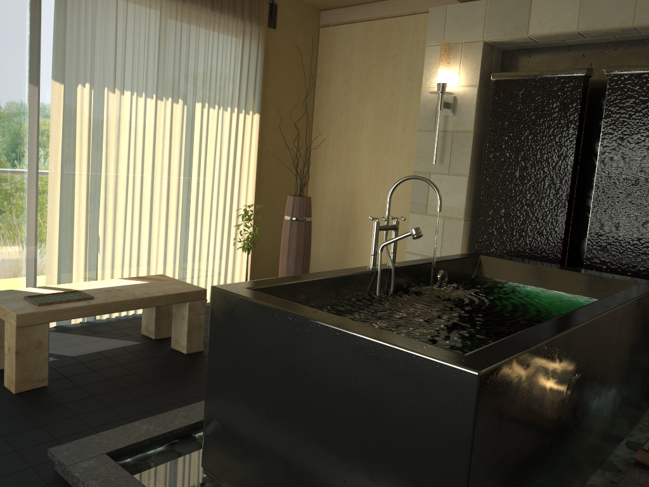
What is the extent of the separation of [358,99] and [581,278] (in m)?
2.65

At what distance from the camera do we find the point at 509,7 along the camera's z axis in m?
3.72

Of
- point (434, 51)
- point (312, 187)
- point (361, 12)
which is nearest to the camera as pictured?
point (434, 51)

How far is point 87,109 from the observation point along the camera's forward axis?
3.73 m

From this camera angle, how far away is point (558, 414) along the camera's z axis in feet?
6.12

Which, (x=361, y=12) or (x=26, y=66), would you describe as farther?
(x=361, y=12)

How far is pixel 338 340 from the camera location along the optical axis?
166 cm

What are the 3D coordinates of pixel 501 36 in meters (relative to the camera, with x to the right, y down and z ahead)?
(1.18, -1.33, 3.76)

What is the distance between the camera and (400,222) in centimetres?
475

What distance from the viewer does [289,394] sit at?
5.91 ft

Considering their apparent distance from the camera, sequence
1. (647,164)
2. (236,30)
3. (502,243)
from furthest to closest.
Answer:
(236,30) > (502,243) > (647,164)

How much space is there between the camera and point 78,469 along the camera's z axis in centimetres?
200

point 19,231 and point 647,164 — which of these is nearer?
point 647,164

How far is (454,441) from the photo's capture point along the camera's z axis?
141 centimetres

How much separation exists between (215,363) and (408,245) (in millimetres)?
2514

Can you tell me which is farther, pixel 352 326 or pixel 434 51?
pixel 434 51

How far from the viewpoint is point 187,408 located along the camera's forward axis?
2.55 m

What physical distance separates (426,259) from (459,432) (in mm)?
1763

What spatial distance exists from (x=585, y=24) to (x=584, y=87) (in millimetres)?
375

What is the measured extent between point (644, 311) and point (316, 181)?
129 inches

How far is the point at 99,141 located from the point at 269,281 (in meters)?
2.23

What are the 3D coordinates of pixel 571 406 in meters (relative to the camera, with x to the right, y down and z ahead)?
(0.86, 0.60, 1.96)

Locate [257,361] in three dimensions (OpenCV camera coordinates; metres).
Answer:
(-0.23, 0.43, 1.90)
